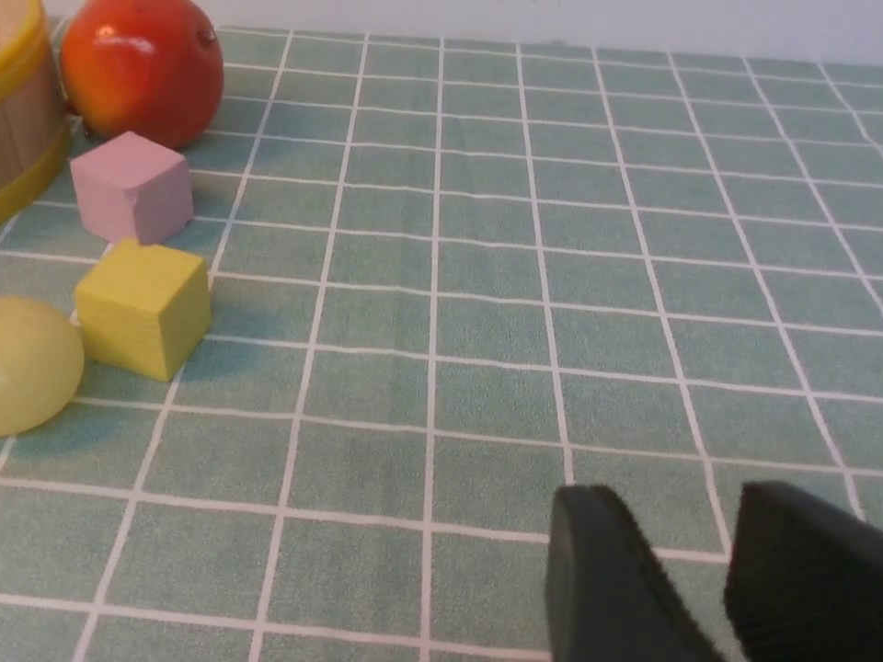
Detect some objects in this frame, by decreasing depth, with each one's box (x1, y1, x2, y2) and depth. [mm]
1. red apple: [60, 0, 224, 149], 379 mm
2. pink cube: [71, 132, 194, 245], 343 mm
3. yellow cube: [75, 240, 212, 382], 288 mm

